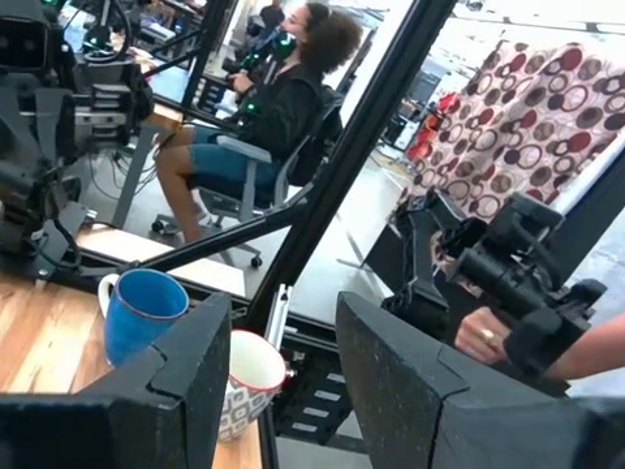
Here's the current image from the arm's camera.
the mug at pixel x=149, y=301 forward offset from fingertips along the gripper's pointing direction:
0.353m
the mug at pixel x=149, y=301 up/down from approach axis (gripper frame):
Down by 0.189m
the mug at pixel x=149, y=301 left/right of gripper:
Left
